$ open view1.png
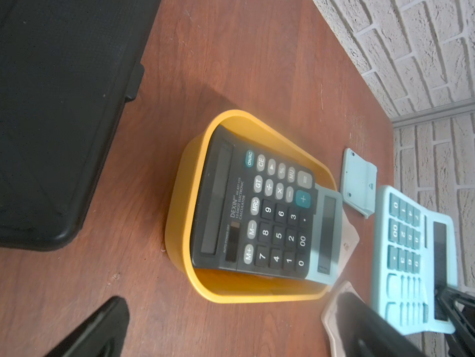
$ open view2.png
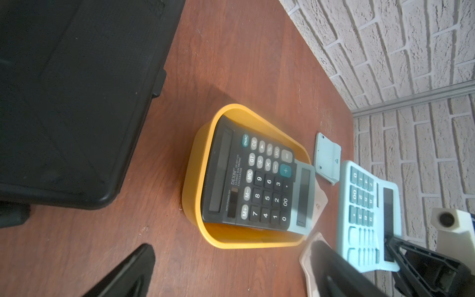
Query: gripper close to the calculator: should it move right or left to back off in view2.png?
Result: Left
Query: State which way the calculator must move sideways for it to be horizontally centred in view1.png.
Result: Left
